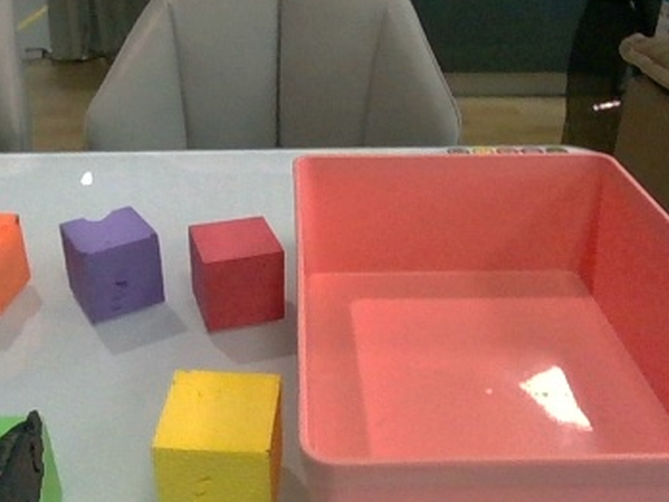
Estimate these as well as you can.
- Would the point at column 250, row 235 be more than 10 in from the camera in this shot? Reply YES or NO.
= YES.
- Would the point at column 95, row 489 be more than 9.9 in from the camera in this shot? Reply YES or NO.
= YES.
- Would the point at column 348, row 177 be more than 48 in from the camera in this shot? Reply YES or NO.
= NO.
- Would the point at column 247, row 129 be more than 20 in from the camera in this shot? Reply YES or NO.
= YES.
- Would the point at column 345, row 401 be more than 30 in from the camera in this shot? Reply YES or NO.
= NO.
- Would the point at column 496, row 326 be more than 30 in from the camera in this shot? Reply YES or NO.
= NO.
